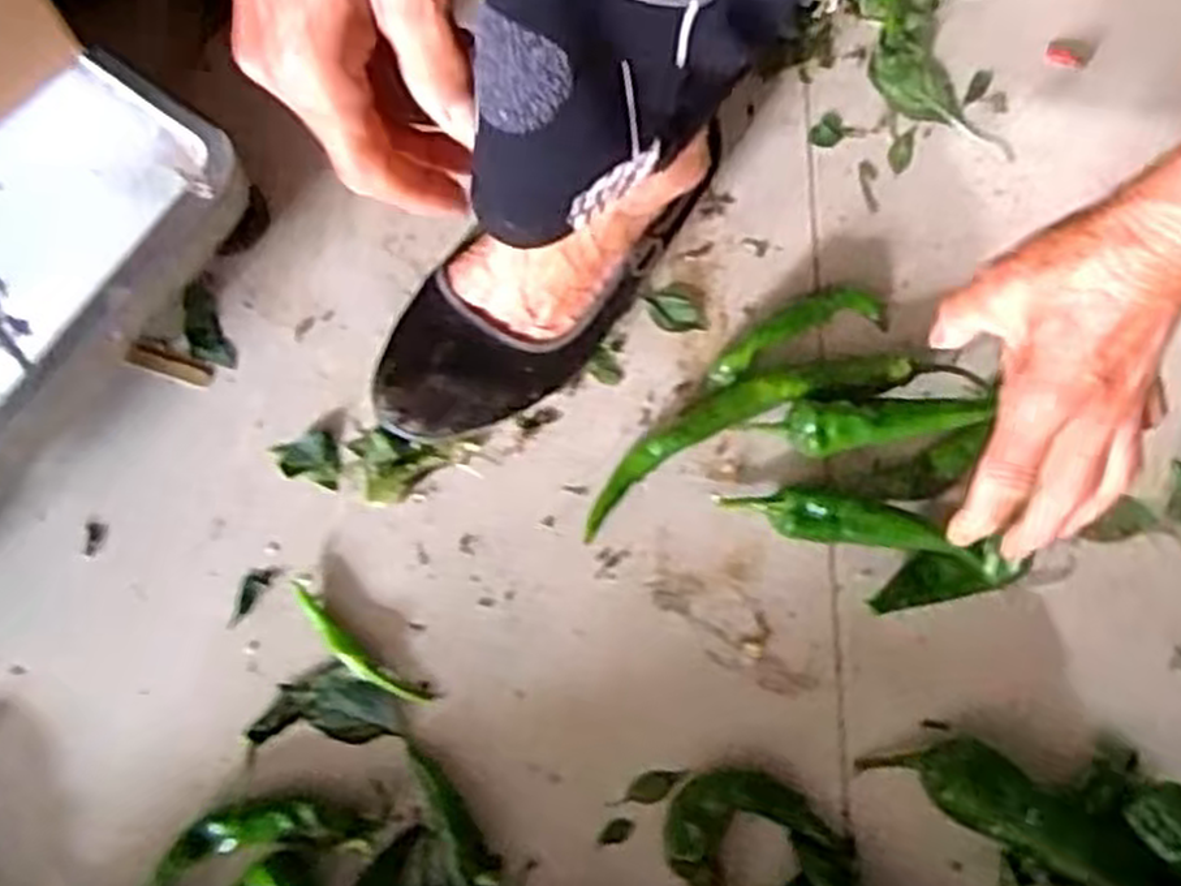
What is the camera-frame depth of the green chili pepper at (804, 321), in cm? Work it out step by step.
Edge pixels: (709, 369), (885, 305)
Actual size across the line of sight ≈ 10.2 cm
Apparent size = √((885 - 709)² + (369 - 305)²) = 187 px
Focal length ≈ 1010 px
Distance from the camera = focal length · actual size / apparent size = 1010 · 10.2 / 187 = 55.1 cm
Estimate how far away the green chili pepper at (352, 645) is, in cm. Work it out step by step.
Edge pixels: (292, 583), (431, 702)
Actual size across the line of sight ≈ 9.1 cm
Apparent size = √((431 - 292)² + (702 - 583)²) = 183 px
Distance from the camera = focal length · actual size / apparent size = 1010 · 9.1 / 183 = 50.2 cm
